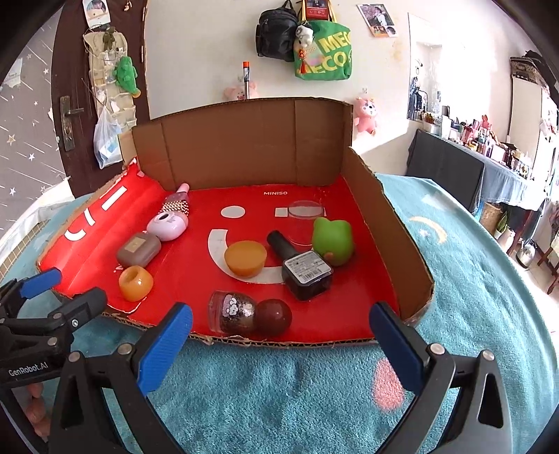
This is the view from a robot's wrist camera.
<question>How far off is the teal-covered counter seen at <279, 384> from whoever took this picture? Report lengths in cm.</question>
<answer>Roughly 11.9 cm from the viewpoint.</answer>
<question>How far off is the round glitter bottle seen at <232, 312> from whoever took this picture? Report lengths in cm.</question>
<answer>Roughly 13.1 cm from the viewpoint.</answer>
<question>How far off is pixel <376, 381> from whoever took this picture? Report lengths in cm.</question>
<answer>Roughly 11.3 cm from the viewpoint.</answer>
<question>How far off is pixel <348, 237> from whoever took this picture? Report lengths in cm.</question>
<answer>Roughly 18.2 cm from the viewpoint.</answer>
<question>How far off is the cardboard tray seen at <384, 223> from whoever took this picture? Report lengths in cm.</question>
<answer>Roughly 15.7 cm from the viewpoint.</answer>
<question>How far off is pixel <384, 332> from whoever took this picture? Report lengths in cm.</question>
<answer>Roughly 8.7 cm from the viewpoint.</answer>
